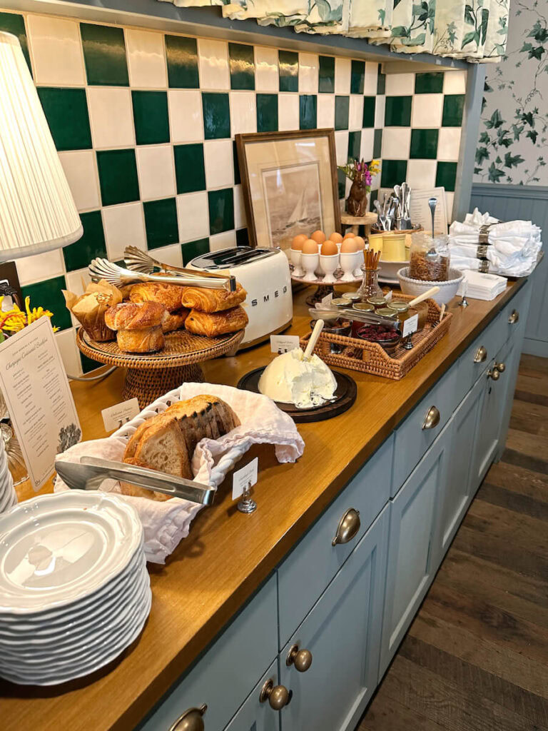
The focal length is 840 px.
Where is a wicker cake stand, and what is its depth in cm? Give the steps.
Position in the image: (160, 363)
Edge pixels: (88, 357), (237, 346)
Size in the image = √((237 − 88)² + (357 − 346)²) = 149 px
Actual size ≈ 27.6 cm
Distance = focal length × actual size / size in the image = 840 × 27.6 / 149 = 155.6 cm
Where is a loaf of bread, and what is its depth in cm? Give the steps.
Position in the image: (176, 437)
Edge pixels: (120, 483), (224, 401)
Size in the image = √((224 − 120)² + (483 − 401)²) = 132 px
Actual size ≈ 20.1 cm
Distance = focal length × actual size / size in the image = 840 × 20.1 / 132 = 127.9 cm
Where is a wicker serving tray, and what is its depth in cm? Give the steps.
Position in the image: (377, 354)
Edge pixels: (303, 349), (447, 332)
Size in the image = √((447 − 303)² + (349 − 332)²) = 145 px
Actual size ≈ 30.8 cm
Distance = focal length × actual size / size in the image = 840 × 30.8 / 145 = 178.4 cm
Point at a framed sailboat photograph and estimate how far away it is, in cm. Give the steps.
Position in the image: (288, 185)
Edge pixels: (285, 248), (290, 132)
Size in the image = √((290 − 285)² + (248 − 132)²) = 116 px
Actual size ≈ 31.7 cm
Distance = focal length × actual size / size in the image = 840 × 31.7 / 116 = 229.6 cm
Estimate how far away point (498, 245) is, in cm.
250.6
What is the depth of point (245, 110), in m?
2.120
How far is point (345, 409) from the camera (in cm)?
161.5
